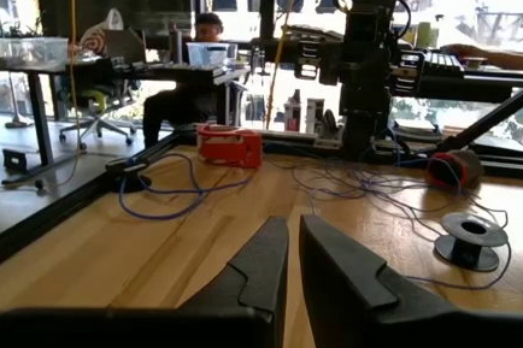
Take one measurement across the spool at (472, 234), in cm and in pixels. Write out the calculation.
Actual span ≈ 6.2 cm
Edge pixels: (462, 266), (479, 217)
Apparent span = √((479 − 462)² + (266 − 217)²) = 52 px
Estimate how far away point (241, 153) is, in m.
0.704
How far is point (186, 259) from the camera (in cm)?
42.4
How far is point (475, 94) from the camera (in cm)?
107.3
